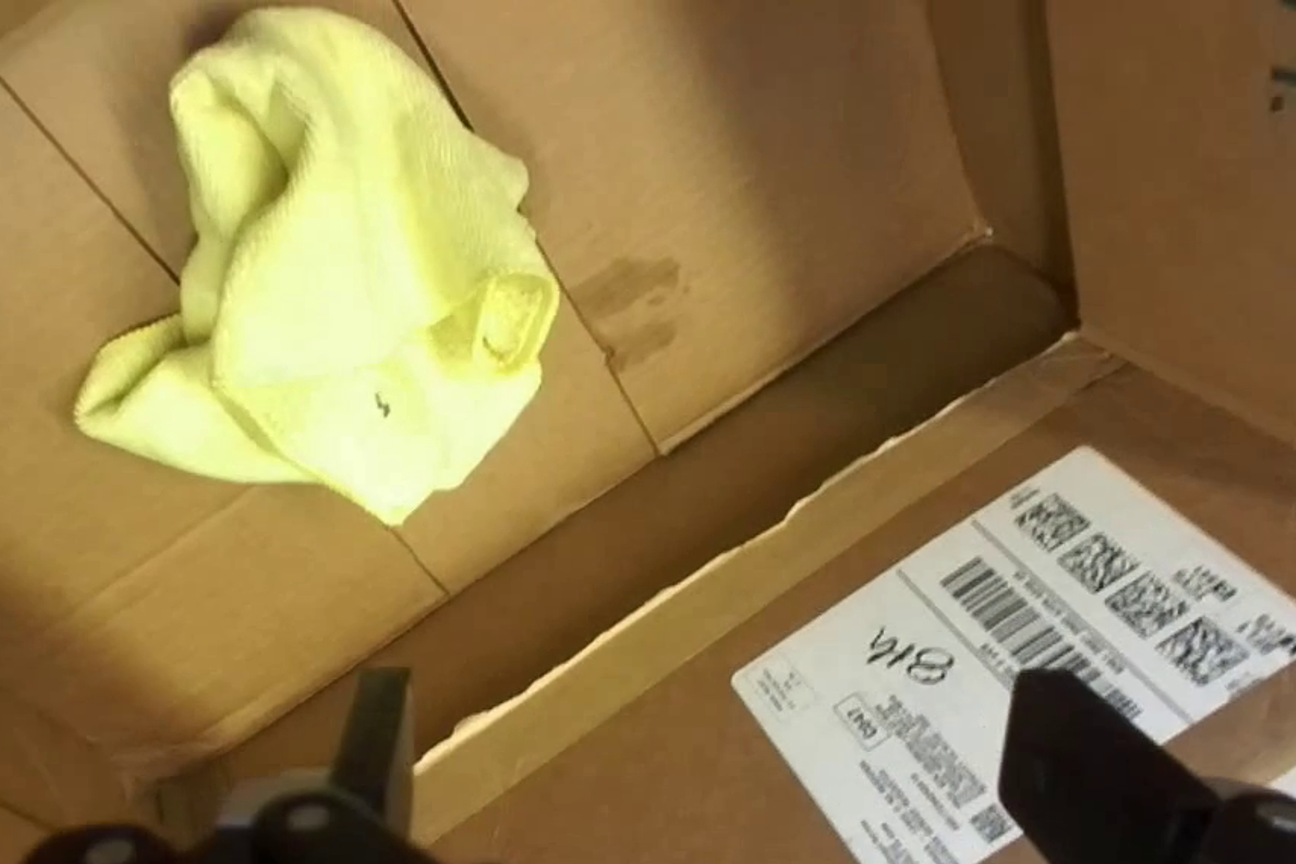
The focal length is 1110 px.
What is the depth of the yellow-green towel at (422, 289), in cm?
39.1
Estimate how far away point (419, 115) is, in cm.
36.1
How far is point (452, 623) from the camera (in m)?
0.521
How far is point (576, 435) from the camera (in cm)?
49.4
